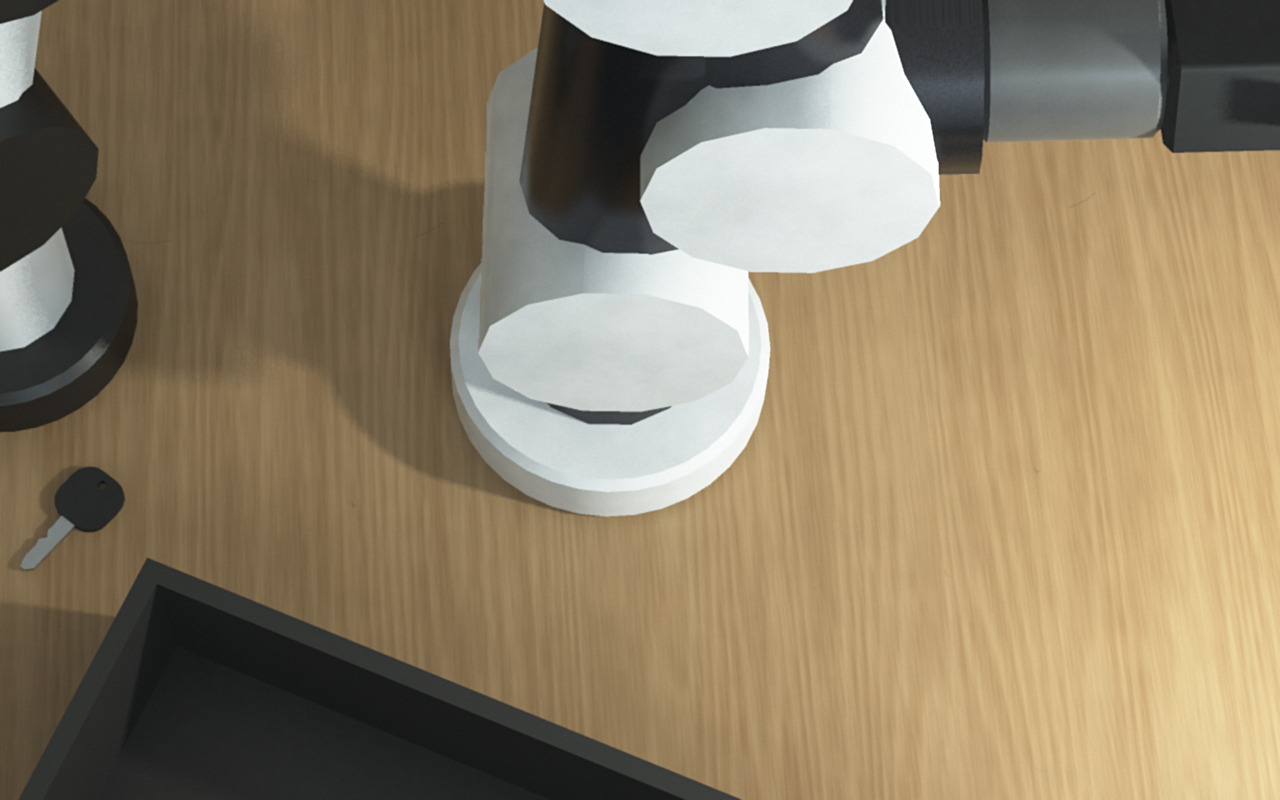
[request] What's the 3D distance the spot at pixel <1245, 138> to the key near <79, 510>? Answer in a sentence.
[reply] The distance of the spot at pixel <1245, 138> from the key near <79, 510> is about 54cm.
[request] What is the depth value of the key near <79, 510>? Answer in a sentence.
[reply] The z-distance from the camera to the key near <79, 510> is 130cm.
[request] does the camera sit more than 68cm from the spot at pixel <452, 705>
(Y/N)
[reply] Y
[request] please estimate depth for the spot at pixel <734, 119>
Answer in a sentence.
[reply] In this image, the depth of the spot at pixel <734, 119> is roughly 103cm.
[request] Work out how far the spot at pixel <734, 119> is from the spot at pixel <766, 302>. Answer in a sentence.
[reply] Taking depth into account, the spot at pixel <734, 119> and the spot at pixel <766, 302> are 33cm apart.
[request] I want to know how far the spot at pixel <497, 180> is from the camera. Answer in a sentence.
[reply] The camera sees the spot at pixel <497, 180> at a depth of 119cm.
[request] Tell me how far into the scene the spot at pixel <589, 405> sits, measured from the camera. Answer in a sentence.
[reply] By my estimate, the spot at pixel <589, 405> is 123cm from the camera.
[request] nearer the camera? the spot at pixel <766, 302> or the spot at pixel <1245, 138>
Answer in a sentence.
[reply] The spot at pixel <766, 302> and the spot at pixel <1245, 138> differ in depth, and the closer of them is the spot at pixel <1245, 138>.
